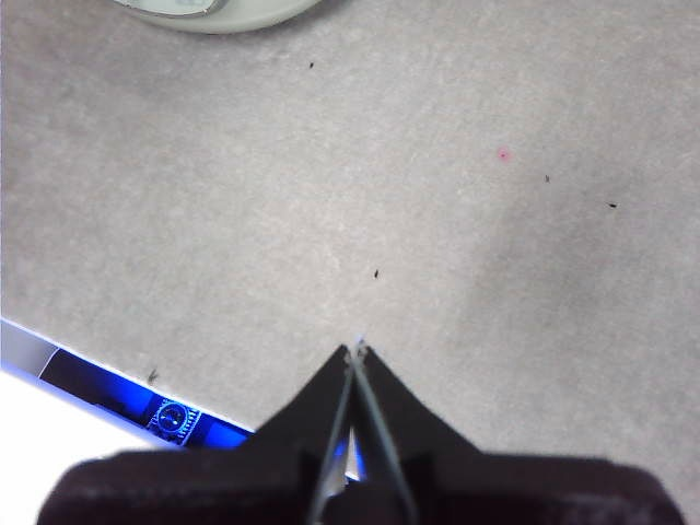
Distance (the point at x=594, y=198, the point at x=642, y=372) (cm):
13.0
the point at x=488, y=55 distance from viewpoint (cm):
38.7
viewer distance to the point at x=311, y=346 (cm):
33.8
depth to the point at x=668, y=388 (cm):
35.2
